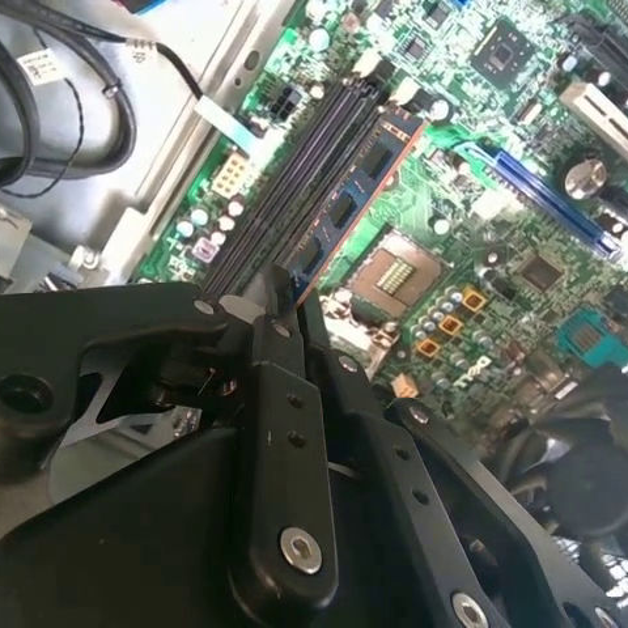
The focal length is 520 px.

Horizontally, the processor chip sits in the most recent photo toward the right.
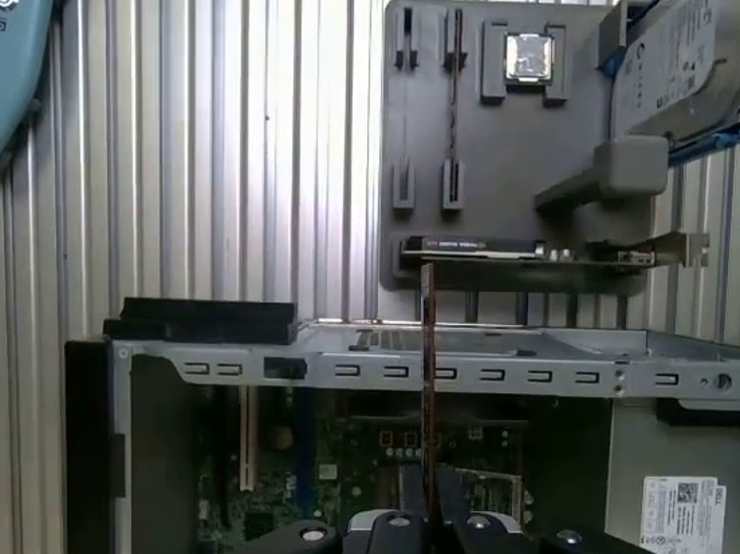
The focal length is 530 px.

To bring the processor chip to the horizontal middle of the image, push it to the left.
